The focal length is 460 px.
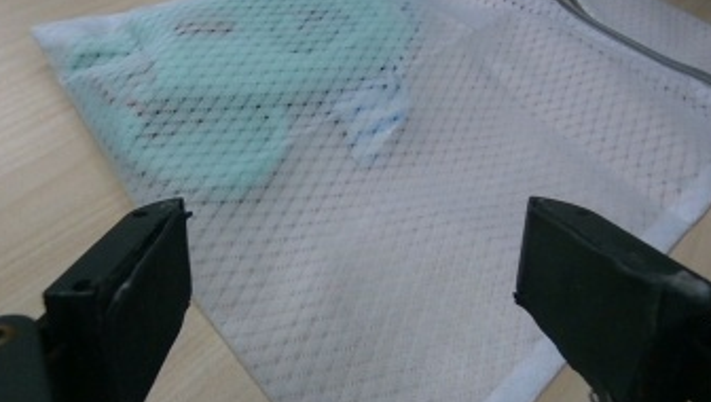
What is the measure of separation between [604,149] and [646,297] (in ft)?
0.70

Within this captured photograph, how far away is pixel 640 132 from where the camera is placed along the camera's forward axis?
0.887ft

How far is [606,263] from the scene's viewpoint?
7.7 cm

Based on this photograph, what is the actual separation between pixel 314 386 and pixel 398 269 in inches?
2.32

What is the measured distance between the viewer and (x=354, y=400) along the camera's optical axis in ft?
0.53

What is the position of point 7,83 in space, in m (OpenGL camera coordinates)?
(-0.183, 0.062, -0.225)

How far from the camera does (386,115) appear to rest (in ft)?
0.79

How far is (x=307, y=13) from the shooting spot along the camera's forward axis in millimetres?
256

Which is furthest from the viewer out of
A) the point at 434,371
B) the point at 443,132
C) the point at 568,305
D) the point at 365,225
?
the point at 443,132

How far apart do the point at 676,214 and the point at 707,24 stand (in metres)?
0.21

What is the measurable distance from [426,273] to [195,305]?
94 millimetres

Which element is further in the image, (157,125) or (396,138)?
(396,138)

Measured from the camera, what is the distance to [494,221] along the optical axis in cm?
21.7

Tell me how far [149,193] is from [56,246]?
4.2cm

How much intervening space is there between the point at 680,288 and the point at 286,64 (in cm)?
20.0

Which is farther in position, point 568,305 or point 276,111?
point 276,111

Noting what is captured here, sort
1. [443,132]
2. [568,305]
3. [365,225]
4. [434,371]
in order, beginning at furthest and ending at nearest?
[443,132], [365,225], [434,371], [568,305]

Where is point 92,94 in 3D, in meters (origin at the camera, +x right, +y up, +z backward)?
(-0.124, 0.050, -0.205)

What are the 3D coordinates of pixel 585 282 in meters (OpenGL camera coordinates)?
(0.039, -0.014, -0.081)

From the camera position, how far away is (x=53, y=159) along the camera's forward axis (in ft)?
0.66

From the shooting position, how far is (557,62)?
0.30 m

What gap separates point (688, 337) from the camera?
2.75 inches

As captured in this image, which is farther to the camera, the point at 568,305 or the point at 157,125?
the point at 157,125
